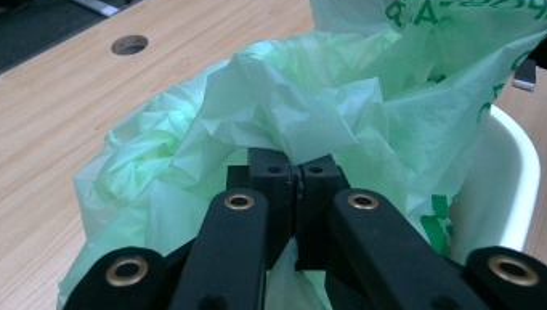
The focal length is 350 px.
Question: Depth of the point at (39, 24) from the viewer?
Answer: About 167.1 cm from the camera.

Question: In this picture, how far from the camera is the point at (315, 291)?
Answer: Approximately 9.5 cm.

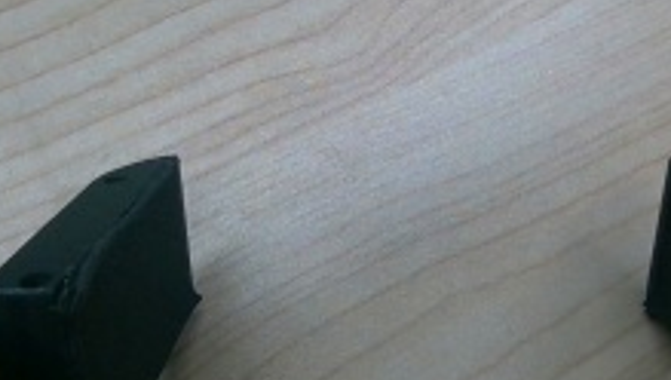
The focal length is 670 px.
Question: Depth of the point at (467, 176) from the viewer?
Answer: About 11.0 cm from the camera.

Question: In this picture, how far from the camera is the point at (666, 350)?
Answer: Approximately 9.6 cm.

